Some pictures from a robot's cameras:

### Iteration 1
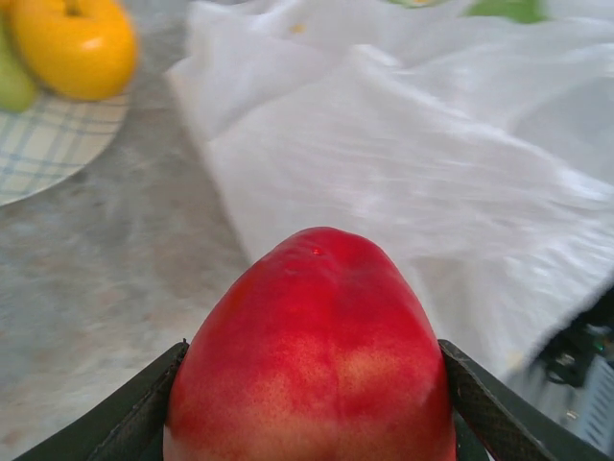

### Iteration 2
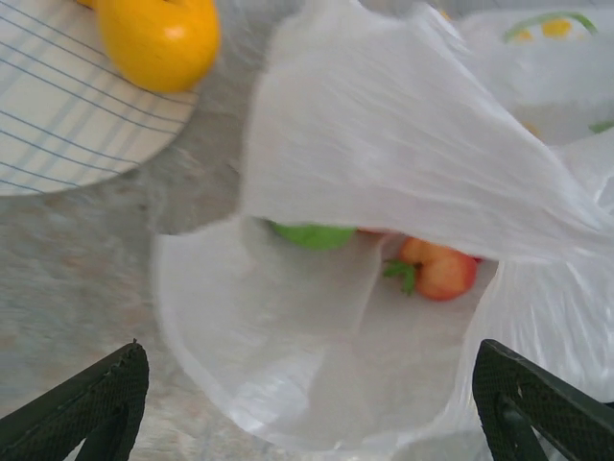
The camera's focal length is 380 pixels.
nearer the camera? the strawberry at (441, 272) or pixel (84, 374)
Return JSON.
{"result": "pixel (84, 374)"}

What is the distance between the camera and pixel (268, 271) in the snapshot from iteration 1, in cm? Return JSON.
{"result_cm": 8.4}

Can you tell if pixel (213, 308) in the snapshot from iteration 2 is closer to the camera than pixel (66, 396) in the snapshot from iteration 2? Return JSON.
{"result": false}

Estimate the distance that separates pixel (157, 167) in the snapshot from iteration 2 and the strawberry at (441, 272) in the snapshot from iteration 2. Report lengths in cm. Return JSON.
{"result_cm": 21.7}

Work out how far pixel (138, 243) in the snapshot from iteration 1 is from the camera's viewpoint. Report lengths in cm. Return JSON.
{"result_cm": 27.9}

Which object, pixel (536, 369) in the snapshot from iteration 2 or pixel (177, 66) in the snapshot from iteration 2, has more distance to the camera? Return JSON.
{"result": "pixel (177, 66) in the snapshot from iteration 2"}

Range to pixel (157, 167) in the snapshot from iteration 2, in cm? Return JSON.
{"result_cm": 26.8}

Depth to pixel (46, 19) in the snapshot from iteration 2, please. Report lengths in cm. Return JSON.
{"result_cm": 26.9}

